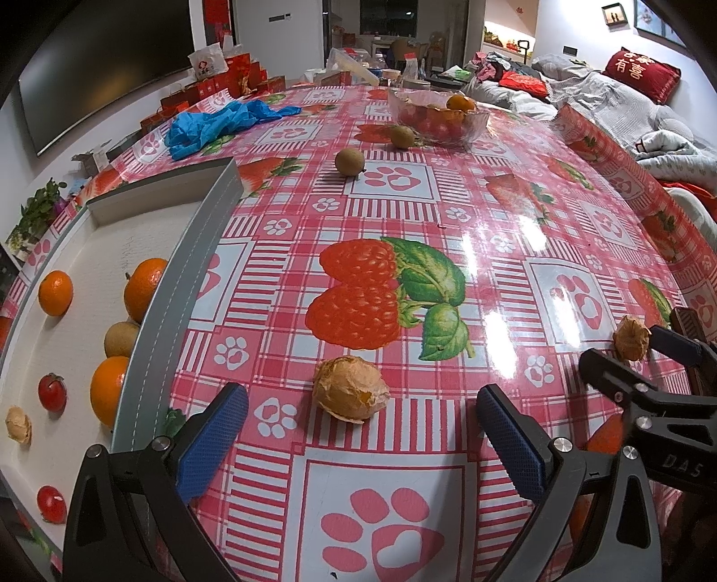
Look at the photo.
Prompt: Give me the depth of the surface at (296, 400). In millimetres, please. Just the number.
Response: 113

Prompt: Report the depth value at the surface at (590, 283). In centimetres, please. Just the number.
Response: 15.5

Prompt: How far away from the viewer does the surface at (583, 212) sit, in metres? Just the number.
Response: 0.213

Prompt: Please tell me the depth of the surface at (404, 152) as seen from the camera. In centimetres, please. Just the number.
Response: 25.2

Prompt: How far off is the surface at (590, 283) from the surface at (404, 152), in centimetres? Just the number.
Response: 21.4

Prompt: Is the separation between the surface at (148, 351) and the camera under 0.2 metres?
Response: Yes.

